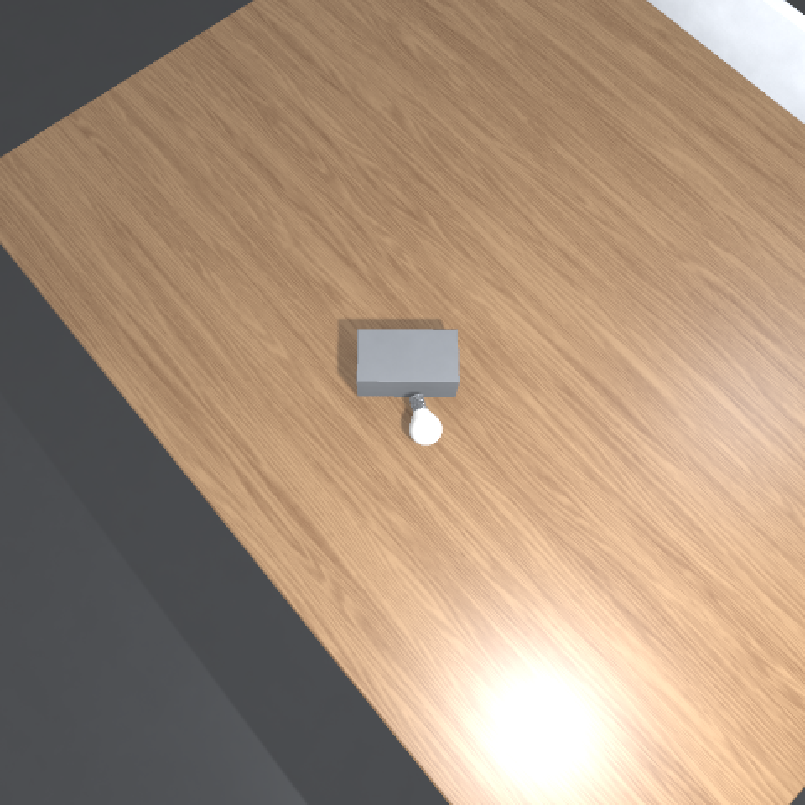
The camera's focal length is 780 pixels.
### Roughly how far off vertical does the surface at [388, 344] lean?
90 deg

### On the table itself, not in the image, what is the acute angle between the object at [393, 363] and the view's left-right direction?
0 deg

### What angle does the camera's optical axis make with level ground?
70 deg

